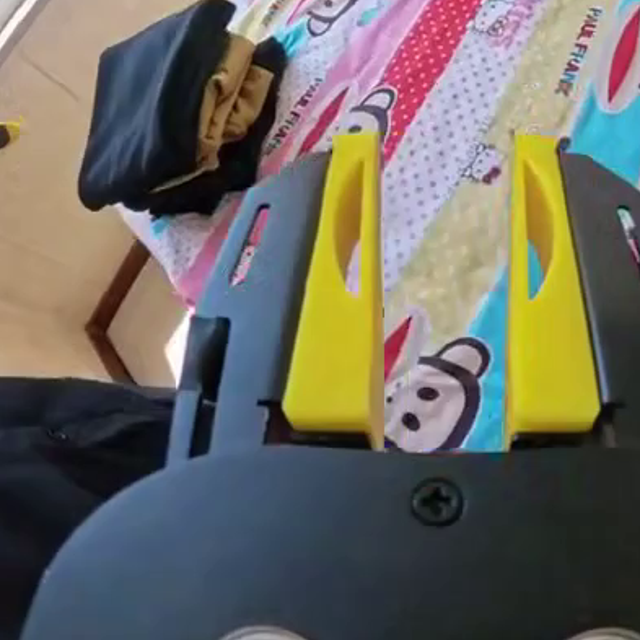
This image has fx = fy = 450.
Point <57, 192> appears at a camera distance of 1355 millimeters.
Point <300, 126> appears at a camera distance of 680 millimeters.
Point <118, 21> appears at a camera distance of 1107 millimeters.
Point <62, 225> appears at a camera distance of 1444 millimeters.
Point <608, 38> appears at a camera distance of 427 millimeters.
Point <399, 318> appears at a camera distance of 529 millimeters.
